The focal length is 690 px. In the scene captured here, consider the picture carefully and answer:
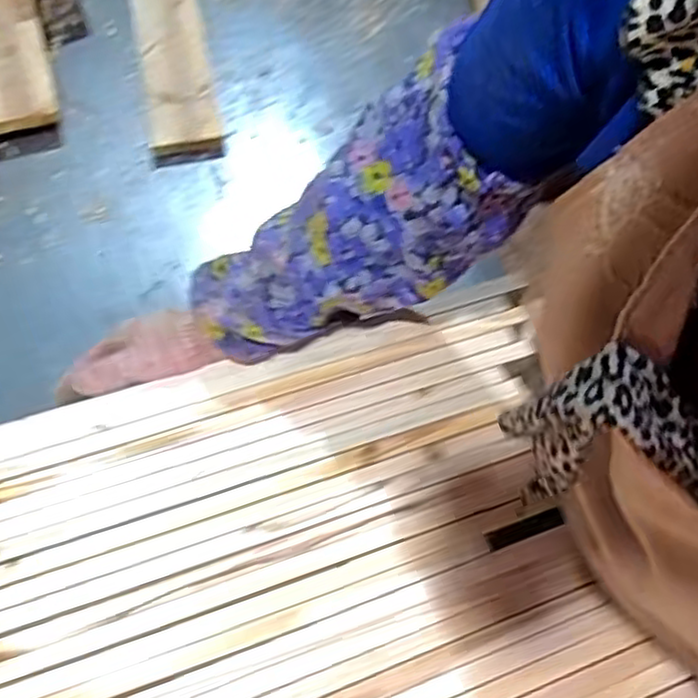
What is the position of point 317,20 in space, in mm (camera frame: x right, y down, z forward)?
(-41, -386, 864)

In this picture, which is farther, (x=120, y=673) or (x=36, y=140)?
(x=36, y=140)

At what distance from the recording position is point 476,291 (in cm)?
58.6

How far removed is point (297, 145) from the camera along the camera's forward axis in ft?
2.50

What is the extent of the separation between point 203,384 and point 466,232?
0.763 ft

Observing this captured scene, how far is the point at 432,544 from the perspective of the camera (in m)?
0.48

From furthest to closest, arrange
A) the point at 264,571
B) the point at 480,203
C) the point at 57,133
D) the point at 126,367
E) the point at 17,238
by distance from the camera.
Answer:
the point at 57,133, the point at 17,238, the point at 126,367, the point at 264,571, the point at 480,203

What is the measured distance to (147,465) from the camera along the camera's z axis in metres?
0.49

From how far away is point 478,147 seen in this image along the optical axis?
0.38m

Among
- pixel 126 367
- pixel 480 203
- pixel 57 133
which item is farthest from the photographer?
pixel 57 133

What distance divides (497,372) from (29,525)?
37.3 centimetres

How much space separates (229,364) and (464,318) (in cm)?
19.5

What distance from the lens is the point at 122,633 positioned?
1.426 feet

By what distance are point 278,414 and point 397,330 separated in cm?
12.1

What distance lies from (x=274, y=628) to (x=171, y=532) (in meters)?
0.10

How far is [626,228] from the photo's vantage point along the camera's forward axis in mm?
277

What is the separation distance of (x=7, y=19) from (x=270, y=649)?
0.75 m

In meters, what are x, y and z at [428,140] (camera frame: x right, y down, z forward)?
(0.042, -0.113, 0.401)

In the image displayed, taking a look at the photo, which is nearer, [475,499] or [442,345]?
[475,499]

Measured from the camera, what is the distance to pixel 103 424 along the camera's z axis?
0.51 m

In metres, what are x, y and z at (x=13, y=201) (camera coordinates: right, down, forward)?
(-0.349, -0.151, 0.702)

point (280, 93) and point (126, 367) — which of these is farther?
point (280, 93)

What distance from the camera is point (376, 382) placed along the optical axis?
0.54 meters
